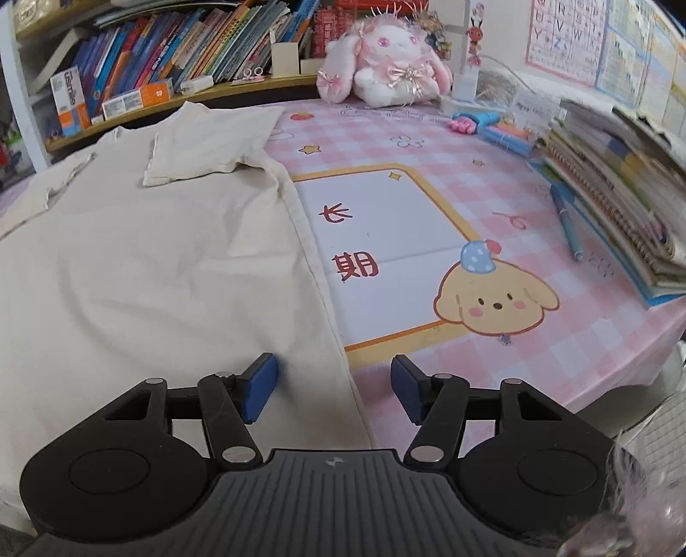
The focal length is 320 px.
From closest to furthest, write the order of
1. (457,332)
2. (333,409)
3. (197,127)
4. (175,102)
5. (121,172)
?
(333,409) → (457,332) → (121,172) → (197,127) → (175,102)

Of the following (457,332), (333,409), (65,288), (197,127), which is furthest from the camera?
(197,127)

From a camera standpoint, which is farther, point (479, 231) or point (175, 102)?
point (175, 102)

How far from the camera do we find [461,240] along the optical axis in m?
0.236

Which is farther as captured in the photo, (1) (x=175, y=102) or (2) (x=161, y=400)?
(1) (x=175, y=102)

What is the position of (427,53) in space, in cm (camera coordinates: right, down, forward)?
(17.2, -41.4, 44.2)

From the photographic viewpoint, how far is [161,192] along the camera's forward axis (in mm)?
293

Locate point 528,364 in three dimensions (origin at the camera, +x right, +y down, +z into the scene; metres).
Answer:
(0.119, 0.048, 0.162)

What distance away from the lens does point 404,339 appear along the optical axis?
6.97 inches

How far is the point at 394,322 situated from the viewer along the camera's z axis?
0.607ft

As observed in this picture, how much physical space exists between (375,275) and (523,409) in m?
0.146

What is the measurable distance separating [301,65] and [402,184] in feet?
1.333

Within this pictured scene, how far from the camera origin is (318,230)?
244 millimetres

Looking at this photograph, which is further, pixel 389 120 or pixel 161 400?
pixel 389 120

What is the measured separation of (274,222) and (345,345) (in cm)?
11.7

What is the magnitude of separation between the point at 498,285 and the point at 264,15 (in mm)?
627

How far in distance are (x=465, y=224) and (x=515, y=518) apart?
0.816 ft

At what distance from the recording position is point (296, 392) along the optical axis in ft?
0.506

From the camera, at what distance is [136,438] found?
53 mm

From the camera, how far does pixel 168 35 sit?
412mm

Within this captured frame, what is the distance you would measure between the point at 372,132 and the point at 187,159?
0.791 feet

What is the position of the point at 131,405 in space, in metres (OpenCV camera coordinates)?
(-0.055, 0.033, 0.071)

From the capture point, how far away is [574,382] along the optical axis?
0.150 metres
